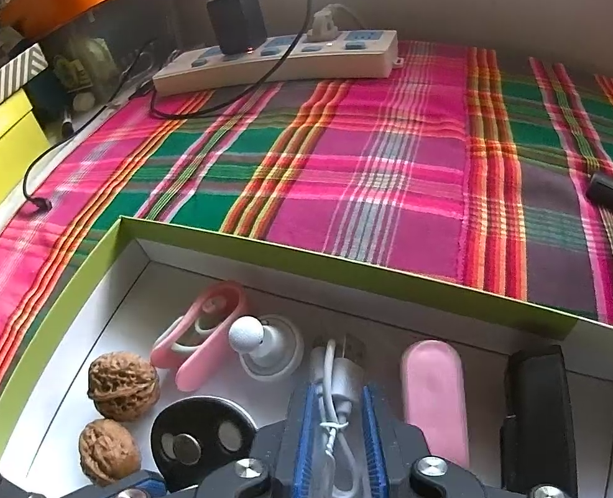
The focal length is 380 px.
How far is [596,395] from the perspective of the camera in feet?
0.348

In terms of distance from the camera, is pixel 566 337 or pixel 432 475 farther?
pixel 566 337

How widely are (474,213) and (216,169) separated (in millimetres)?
164

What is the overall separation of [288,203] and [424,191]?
2.92 inches

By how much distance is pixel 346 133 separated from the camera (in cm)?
25.1

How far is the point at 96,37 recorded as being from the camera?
0.390 meters

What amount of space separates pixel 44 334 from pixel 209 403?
0.093 m

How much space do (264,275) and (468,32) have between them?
0.386 metres

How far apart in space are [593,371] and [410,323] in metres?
0.076

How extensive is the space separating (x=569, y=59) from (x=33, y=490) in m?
0.574

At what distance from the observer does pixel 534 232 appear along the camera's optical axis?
0.167 metres

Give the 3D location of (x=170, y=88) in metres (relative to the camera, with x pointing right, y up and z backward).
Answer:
(-0.149, 0.177, -0.374)

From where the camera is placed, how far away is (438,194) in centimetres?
19.6

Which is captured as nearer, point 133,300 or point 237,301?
point 237,301

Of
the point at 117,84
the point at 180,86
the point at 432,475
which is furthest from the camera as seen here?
the point at 117,84

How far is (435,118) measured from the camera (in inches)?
9.85

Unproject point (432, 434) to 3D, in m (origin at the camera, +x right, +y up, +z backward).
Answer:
(0.036, -0.052, -0.096)

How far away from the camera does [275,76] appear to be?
13.15 inches

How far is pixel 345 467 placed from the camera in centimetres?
11.3

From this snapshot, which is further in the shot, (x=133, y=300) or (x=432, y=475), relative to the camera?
(x=133, y=300)

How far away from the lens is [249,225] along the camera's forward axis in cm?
20.3

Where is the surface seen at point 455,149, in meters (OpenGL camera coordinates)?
(0.091, 0.064, -0.222)

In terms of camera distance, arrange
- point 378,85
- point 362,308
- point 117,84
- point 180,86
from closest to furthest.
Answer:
point 362,308, point 378,85, point 180,86, point 117,84
